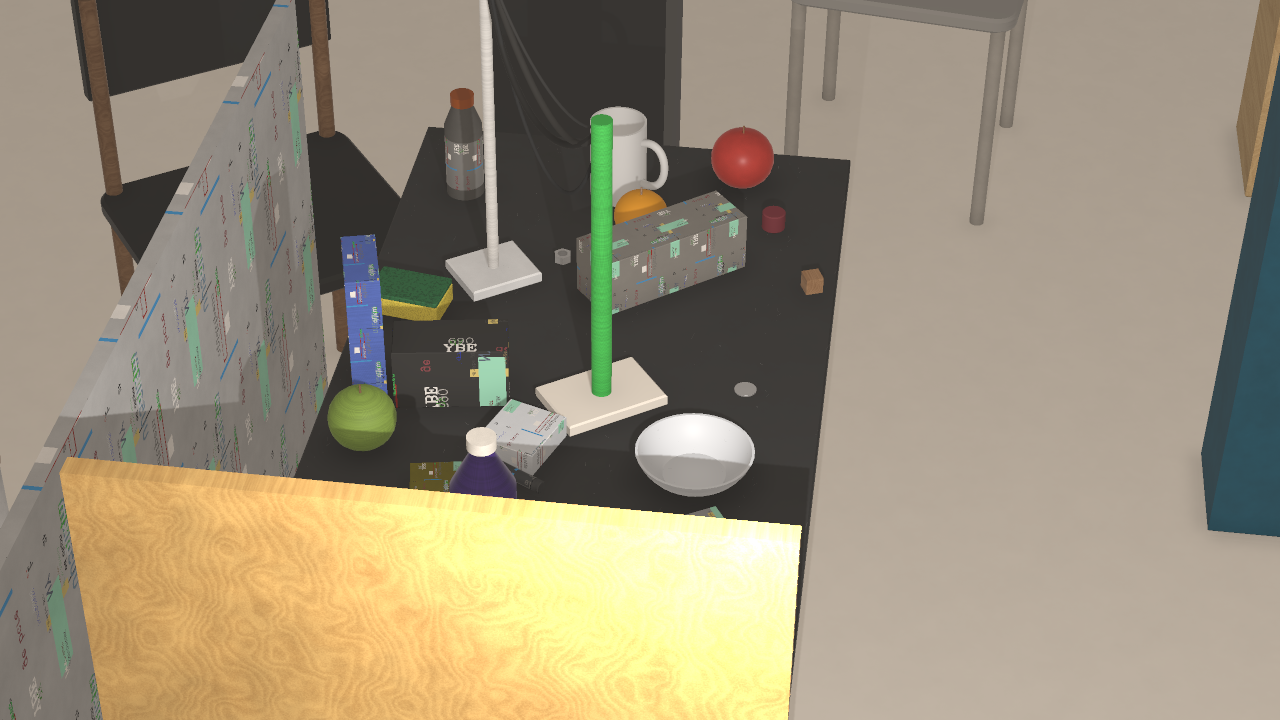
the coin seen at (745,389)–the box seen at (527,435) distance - 0.9 feet.
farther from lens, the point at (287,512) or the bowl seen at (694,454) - The bowl seen at (694,454).
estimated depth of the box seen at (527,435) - 8.7 feet.
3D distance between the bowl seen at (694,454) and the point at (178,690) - 2.6 feet.
